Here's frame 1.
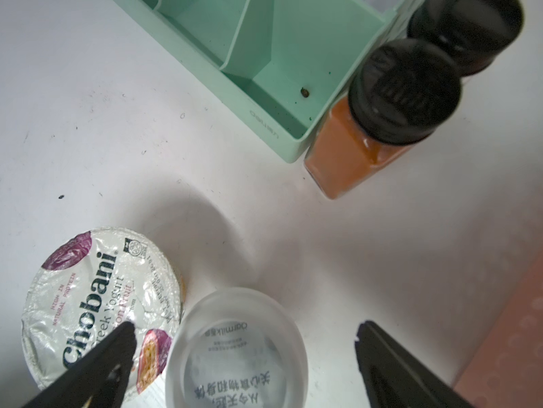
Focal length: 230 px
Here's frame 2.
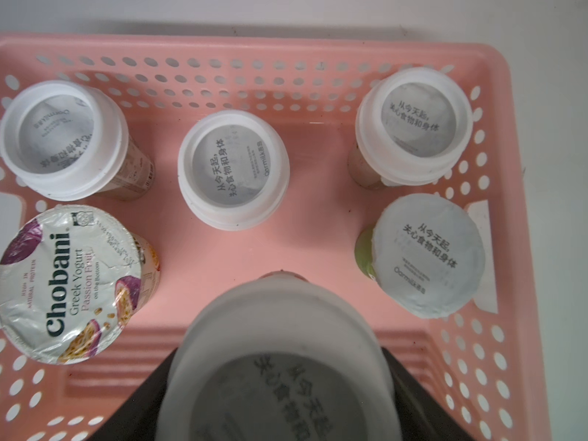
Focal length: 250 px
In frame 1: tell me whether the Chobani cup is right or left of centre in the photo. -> left
